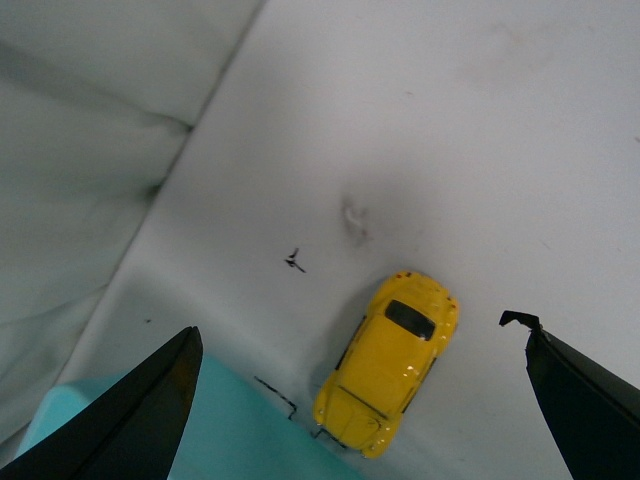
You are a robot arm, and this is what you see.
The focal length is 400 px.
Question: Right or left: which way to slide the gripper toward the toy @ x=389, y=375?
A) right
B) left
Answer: A

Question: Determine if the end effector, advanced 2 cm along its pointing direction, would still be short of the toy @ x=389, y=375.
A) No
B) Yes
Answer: B

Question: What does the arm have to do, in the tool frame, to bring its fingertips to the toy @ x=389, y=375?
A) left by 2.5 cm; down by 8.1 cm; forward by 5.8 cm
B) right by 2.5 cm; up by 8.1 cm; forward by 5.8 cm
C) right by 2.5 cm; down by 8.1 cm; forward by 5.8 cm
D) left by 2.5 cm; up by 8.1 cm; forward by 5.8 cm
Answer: C

